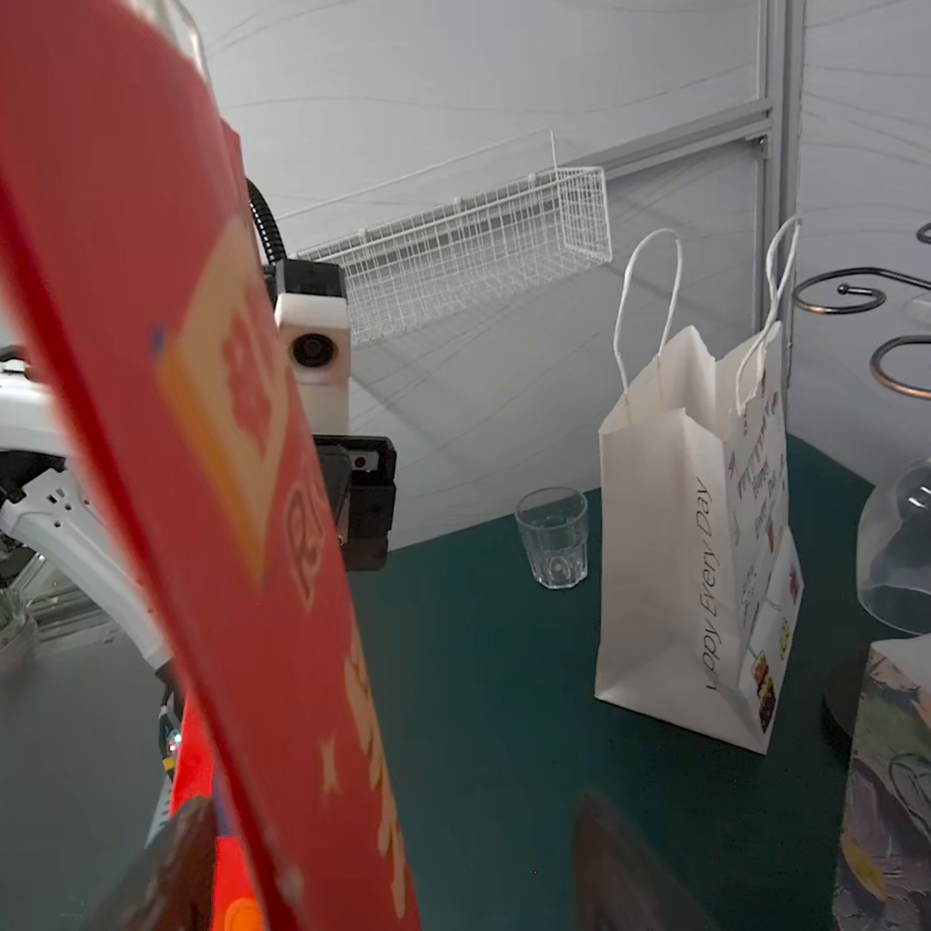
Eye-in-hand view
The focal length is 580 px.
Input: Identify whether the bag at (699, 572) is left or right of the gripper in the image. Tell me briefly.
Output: The bag at (699, 572) is positioned to the gripper's right.
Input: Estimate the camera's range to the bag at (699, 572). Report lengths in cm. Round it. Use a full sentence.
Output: From the viewpoint of this photo, the bag at (699, 572) is 45 centimeters away.
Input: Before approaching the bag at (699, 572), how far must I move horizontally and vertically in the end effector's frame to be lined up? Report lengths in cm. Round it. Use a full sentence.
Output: The gripper should go 24 centimeters to the right and 16 centimeters down.
